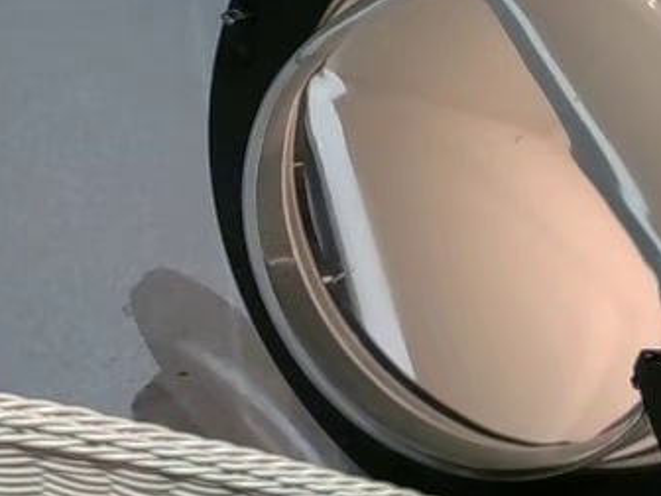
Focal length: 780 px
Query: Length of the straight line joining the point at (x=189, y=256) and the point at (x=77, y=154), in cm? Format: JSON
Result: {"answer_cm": 19}
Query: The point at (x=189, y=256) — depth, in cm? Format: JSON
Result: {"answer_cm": 84}
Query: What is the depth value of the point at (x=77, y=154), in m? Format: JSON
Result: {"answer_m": 0.88}
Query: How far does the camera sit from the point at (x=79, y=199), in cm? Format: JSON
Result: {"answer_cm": 83}
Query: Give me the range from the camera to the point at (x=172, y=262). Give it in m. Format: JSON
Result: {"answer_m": 0.82}
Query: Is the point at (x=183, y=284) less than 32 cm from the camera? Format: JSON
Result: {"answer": false}
